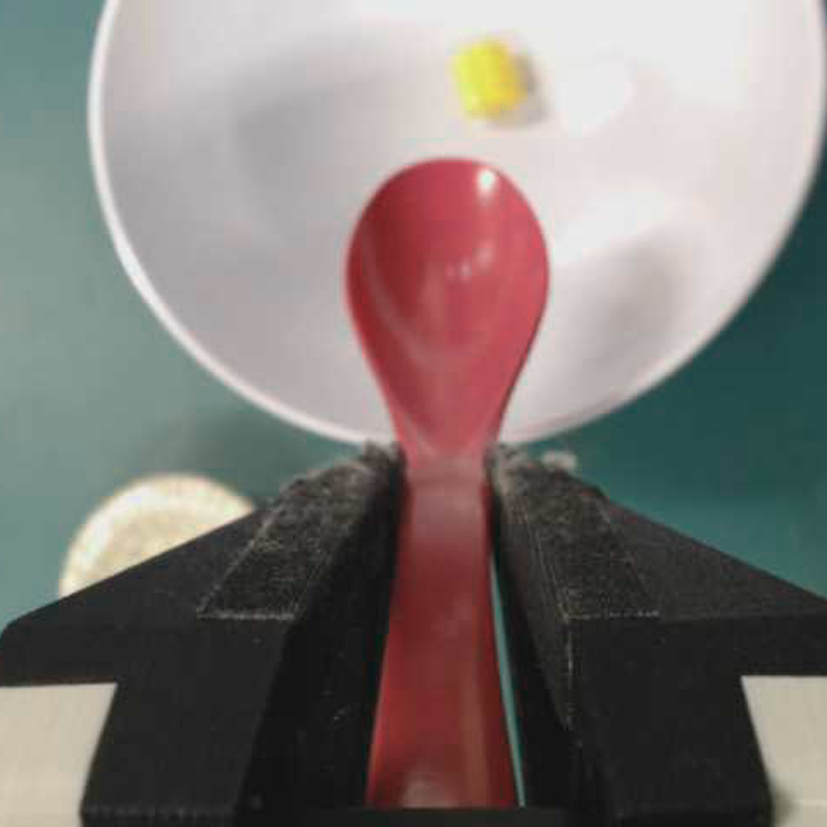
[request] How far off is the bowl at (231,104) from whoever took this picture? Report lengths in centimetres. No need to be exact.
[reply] 27 centimetres
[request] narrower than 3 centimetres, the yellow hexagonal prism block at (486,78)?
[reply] Yes
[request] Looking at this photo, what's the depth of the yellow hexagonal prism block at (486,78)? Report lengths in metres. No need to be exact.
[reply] 0.27 metres
